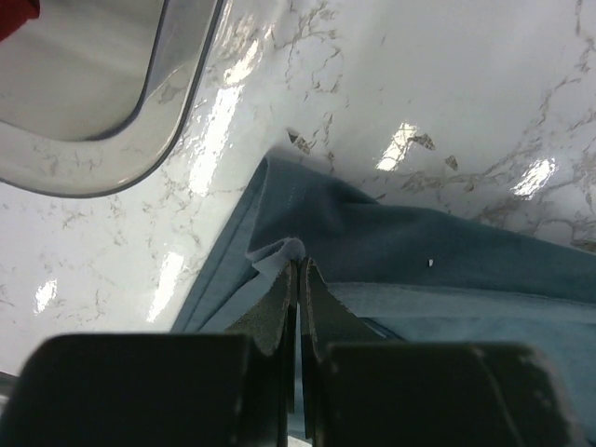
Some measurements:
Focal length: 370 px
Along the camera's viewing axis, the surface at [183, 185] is 206 mm out.
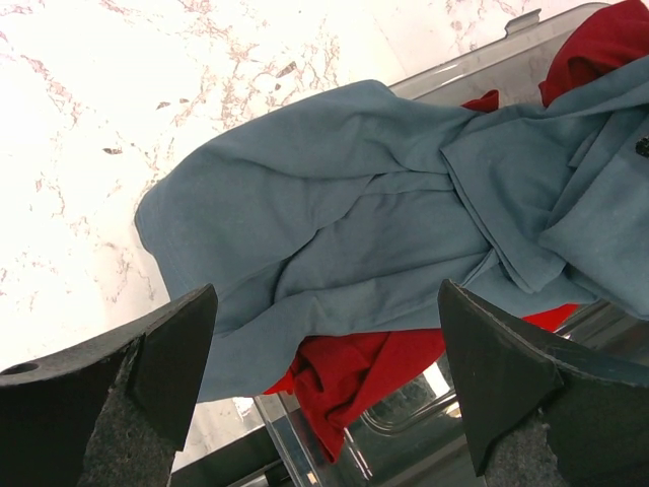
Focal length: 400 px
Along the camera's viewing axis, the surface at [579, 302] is 315 mm out.
